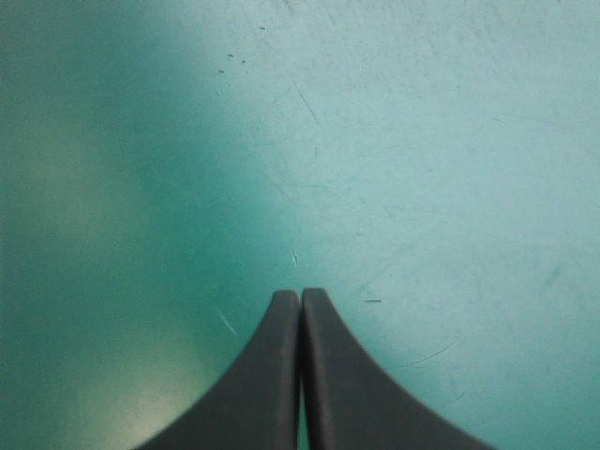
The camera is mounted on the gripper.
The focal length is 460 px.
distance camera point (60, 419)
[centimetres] 25.4 centimetres from the camera.
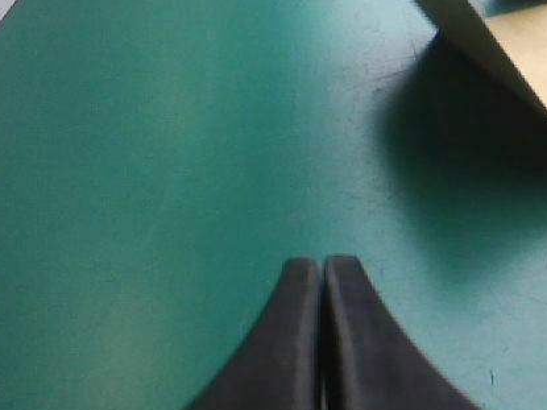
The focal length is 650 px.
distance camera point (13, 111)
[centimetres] 44.1 centimetres from the camera.
